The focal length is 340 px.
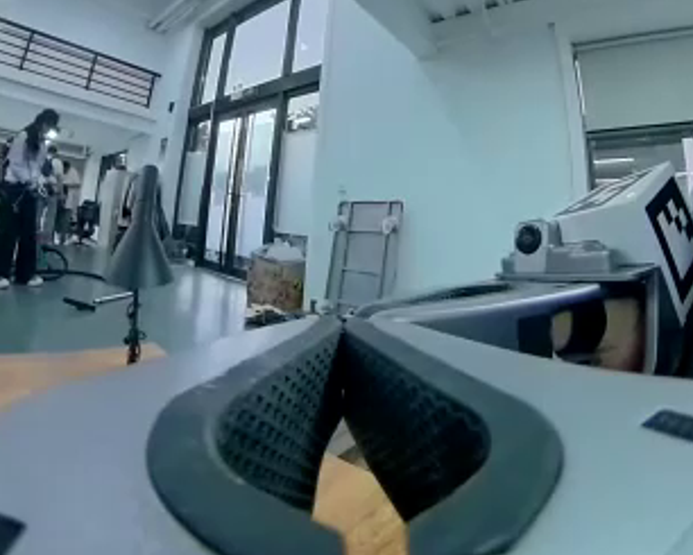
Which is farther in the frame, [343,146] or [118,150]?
[118,150]

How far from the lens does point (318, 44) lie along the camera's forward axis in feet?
11.01

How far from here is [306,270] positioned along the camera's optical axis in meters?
3.25

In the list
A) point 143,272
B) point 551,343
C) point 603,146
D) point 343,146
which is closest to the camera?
point 551,343

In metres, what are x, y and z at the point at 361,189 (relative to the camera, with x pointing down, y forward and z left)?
(-0.754, 2.900, -0.131)

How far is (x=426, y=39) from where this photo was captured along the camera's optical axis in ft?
7.38

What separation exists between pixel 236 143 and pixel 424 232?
306.3 cm

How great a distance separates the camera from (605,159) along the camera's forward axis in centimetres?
204.0

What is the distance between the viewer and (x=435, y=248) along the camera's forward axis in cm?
257.3

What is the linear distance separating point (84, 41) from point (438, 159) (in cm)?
592.7

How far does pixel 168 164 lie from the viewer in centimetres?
481.4

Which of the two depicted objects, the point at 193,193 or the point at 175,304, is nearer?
the point at 175,304

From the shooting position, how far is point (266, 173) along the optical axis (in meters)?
4.01

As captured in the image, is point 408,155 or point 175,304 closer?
point 408,155

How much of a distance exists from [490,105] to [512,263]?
8.413 ft

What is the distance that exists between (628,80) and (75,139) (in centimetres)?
743.5

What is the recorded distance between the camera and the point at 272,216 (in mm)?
3974

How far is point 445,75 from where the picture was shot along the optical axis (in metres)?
2.37

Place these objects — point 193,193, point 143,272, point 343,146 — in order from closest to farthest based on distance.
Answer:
point 143,272
point 343,146
point 193,193

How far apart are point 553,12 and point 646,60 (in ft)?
2.56

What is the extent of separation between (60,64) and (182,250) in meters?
3.68

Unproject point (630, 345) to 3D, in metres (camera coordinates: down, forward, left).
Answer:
(0.038, 0.130, -0.120)

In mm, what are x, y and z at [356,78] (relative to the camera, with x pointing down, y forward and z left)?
(-1852, 2825, -107)
